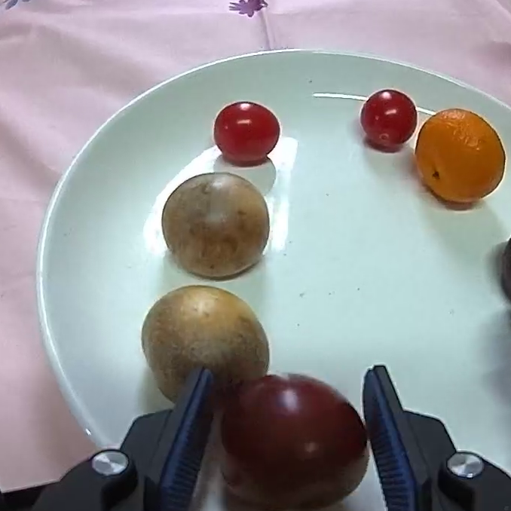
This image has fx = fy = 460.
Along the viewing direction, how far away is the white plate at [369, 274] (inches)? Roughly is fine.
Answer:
I'd estimate 7in.
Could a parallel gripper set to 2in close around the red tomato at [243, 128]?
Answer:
yep
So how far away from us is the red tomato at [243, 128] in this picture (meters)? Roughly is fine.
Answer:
0.21m.
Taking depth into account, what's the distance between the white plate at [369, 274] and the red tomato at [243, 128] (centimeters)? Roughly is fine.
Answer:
roughly 9cm
